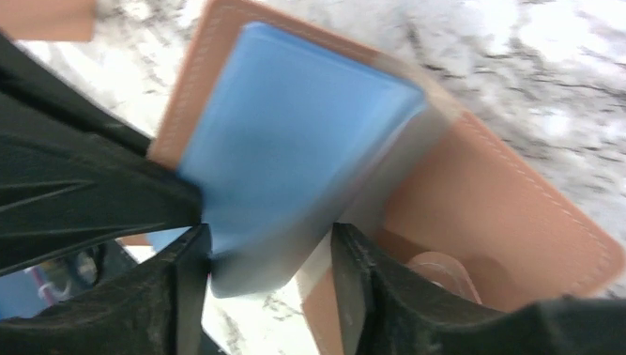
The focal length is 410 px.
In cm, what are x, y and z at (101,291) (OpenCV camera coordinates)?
(-4.4, 2.4, 8.1)

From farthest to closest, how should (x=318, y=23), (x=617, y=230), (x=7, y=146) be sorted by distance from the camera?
(x=318, y=23) → (x=617, y=230) → (x=7, y=146)

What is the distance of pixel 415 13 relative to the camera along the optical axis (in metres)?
0.17

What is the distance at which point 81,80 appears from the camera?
32.0 centimetres

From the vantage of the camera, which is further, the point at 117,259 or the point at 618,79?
the point at 117,259

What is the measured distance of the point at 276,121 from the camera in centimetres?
12.3

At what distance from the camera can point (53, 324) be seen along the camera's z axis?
56 millimetres

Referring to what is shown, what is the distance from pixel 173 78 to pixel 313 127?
164 mm

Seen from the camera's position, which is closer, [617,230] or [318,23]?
[617,230]

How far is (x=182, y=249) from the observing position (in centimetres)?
11.0

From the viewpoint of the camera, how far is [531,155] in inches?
6.09

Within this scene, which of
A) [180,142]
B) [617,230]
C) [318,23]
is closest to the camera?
[180,142]

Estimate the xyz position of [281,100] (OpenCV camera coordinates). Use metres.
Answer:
(-0.010, -0.022, 0.119)

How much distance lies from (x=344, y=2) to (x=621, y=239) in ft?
0.46

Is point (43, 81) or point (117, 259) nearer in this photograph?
point (43, 81)

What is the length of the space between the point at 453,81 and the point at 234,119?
0.304 feet

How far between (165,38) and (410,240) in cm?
19.4

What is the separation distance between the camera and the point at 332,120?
12.6 centimetres

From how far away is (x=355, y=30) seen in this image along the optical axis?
18.2 centimetres

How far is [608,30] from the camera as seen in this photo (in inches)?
5.31

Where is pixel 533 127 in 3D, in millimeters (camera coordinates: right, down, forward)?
(80, -18, 153)

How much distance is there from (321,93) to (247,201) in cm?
4.7

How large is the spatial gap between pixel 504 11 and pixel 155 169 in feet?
0.44
